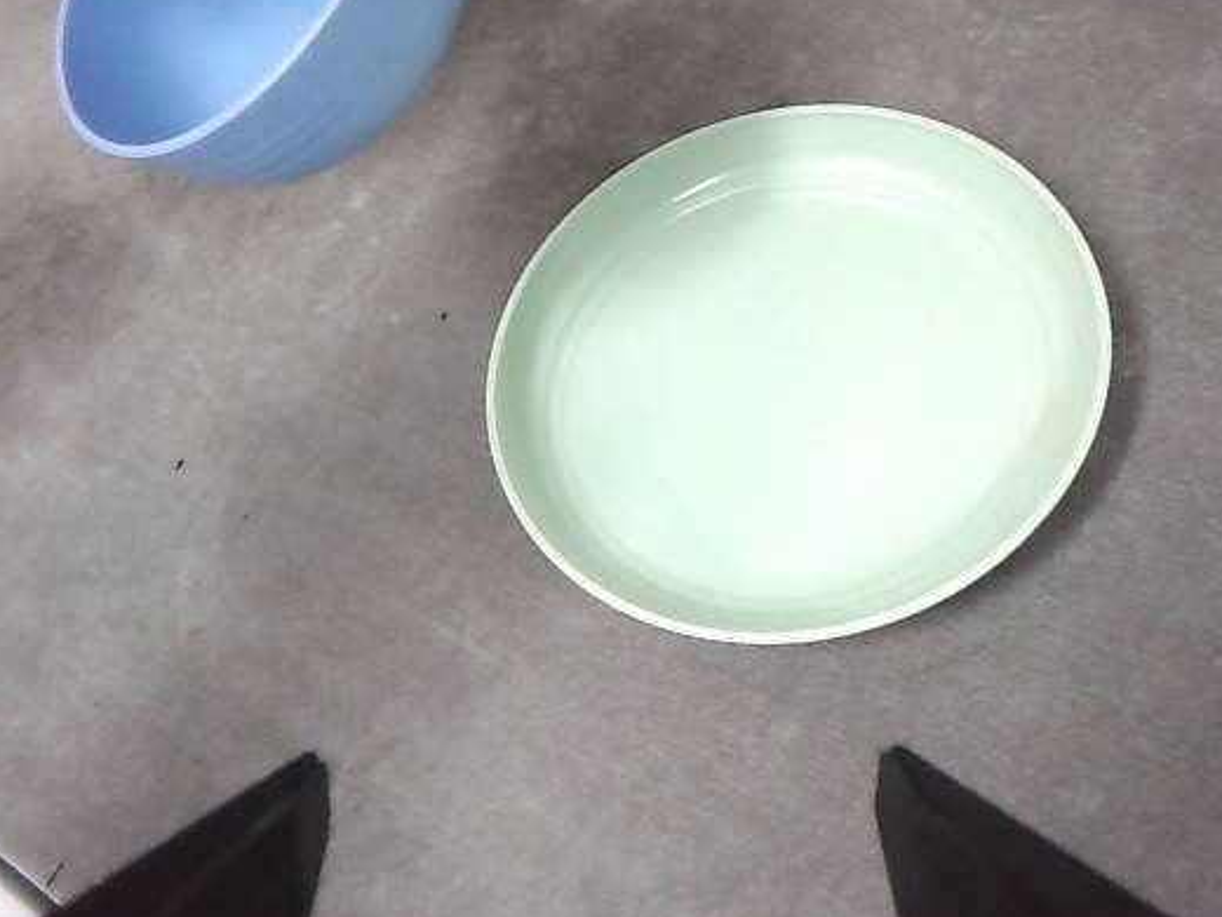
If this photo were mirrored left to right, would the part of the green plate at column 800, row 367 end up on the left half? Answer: Yes.
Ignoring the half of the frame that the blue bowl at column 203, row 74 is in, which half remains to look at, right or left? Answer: Right.
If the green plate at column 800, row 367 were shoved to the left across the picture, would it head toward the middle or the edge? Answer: The middle.
